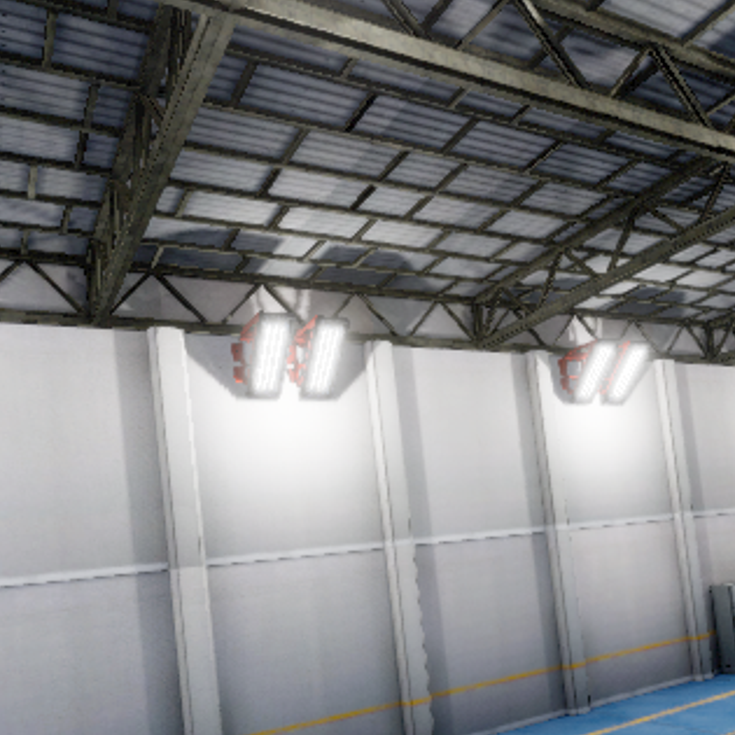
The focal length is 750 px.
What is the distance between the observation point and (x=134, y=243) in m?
10.1

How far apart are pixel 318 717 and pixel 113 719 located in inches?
135

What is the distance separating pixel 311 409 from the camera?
14.1m

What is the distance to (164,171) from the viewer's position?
335 inches

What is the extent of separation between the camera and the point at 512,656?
1451 cm

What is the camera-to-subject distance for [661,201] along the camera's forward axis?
12.7 m

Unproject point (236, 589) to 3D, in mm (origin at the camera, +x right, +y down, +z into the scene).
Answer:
(-2224, 3844, 12556)

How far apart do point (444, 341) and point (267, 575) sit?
6134 mm

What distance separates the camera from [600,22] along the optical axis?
8.35 m

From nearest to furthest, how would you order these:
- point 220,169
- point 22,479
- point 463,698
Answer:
point 220,169 → point 22,479 → point 463,698

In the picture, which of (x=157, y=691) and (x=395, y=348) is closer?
(x=157, y=691)

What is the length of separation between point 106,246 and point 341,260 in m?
3.95

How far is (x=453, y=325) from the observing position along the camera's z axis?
16.2 metres

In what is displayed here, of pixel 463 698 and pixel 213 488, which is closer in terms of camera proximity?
pixel 213 488

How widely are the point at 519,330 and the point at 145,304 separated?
22.7ft

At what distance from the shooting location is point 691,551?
17.3 metres

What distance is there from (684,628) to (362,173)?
13117 mm

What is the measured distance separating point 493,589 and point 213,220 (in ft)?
28.4

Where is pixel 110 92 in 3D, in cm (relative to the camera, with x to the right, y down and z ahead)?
(-274, -286, 925)

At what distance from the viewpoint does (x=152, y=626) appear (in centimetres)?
1181

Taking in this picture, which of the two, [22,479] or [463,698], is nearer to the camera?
[22,479]

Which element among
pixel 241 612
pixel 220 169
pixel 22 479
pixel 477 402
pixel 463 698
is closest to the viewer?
pixel 220 169

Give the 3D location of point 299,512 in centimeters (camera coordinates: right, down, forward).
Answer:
(-120, 268, 1345)
